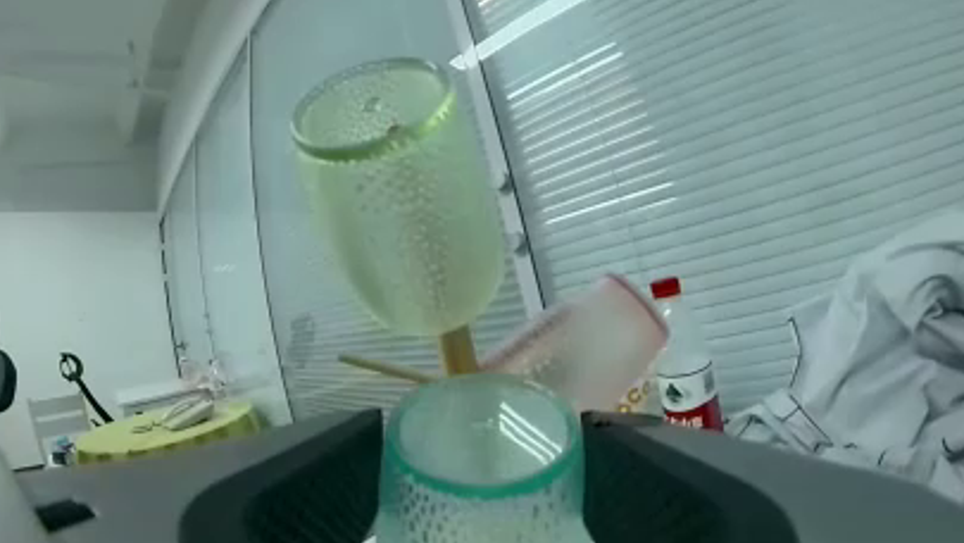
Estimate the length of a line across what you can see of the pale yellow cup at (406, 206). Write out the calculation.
Real size ~ 11.6 cm
Edges: (351, 66), (457, 332)
Size in pixels = sqrt((457 - 351)**2 + (332 - 66)**2) = 286 px
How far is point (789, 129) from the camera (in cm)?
37.0
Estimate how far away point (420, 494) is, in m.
0.08
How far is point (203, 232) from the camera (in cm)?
182.5
